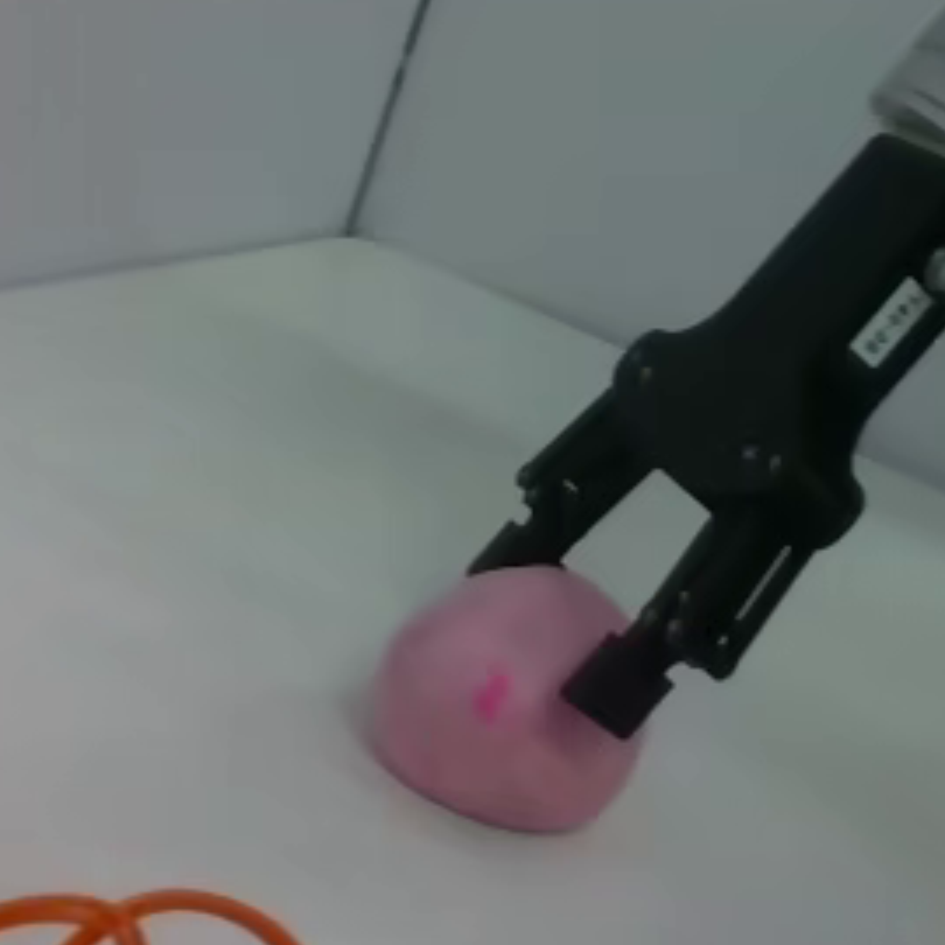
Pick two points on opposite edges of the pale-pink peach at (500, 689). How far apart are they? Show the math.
Physical size ≈ 5.8 cm
Edge pixels: (500, 572), (500, 827)
Size in the image = 827 − 572 = 255 px
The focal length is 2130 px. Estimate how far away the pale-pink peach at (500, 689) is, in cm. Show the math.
Distance from the camera = focal length × physical size ÷ size in the image = 2130 × 5.8 ÷ 255 = 48.4 cm
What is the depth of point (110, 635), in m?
0.512
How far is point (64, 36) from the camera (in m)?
0.680
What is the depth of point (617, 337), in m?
0.899
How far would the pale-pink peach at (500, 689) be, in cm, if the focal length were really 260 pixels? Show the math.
Distance from the camera = focal length × physical size ÷ size in the image = 260 × 5.8 ÷ 255 = 5.9 cm
